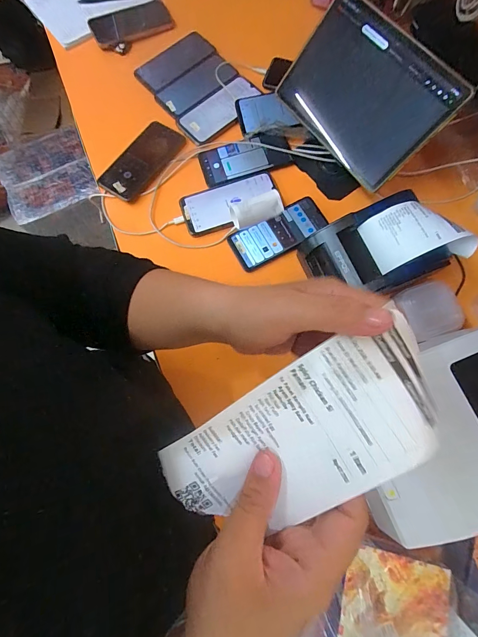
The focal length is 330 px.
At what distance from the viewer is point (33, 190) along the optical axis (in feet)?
3.864

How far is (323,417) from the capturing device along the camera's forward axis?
194mm

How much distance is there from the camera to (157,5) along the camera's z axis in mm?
701

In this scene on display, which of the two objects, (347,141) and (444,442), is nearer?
(444,442)

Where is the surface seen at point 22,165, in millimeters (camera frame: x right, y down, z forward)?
(-817, -582, 1201)

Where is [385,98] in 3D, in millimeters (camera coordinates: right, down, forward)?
(218, -330, 475)

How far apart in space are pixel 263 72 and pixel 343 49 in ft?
0.687

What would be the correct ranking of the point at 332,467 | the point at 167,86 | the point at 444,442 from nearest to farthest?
the point at 332,467 < the point at 444,442 < the point at 167,86

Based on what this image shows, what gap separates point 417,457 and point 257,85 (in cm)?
70.8

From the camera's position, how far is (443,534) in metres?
0.329

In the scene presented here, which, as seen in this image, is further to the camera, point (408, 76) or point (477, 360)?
point (408, 76)

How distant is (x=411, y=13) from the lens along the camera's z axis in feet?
2.059

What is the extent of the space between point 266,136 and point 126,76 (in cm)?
35.5

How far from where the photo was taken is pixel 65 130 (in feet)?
4.178

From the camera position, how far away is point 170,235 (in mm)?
575

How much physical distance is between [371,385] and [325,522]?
81mm

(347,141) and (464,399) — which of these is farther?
(347,141)

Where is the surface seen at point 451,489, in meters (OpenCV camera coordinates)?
(0.208, 0.166, 0.330)

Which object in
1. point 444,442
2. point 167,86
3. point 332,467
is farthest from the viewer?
point 167,86

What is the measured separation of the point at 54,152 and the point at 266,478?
4.822ft

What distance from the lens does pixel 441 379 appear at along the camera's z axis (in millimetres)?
342

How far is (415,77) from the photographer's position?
433 millimetres

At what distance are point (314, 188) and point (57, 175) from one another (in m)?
1.063
